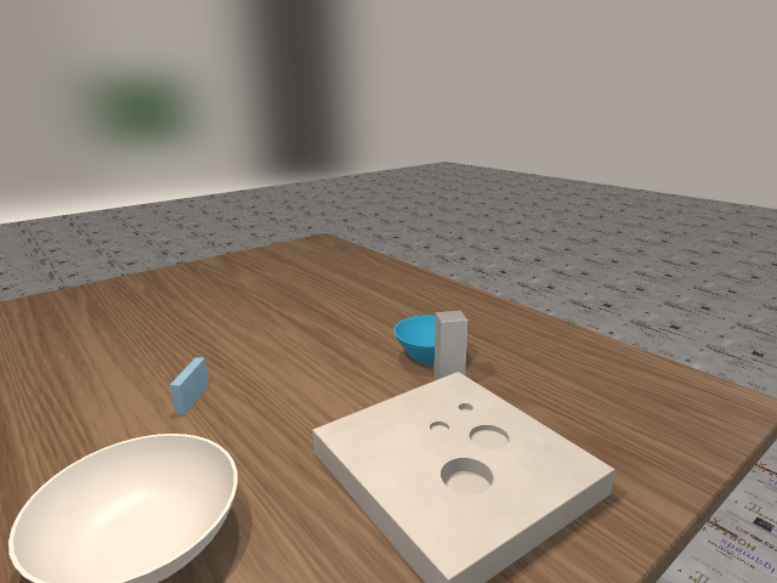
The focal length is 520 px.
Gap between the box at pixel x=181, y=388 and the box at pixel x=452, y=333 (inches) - 11.7 inches
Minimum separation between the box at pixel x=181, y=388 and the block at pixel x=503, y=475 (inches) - 7.0 inches
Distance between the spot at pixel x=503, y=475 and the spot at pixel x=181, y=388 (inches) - 14.9 inches
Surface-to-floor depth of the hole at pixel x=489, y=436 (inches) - 0.3 inches
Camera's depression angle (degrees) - 22 degrees
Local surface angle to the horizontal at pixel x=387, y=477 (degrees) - 0 degrees
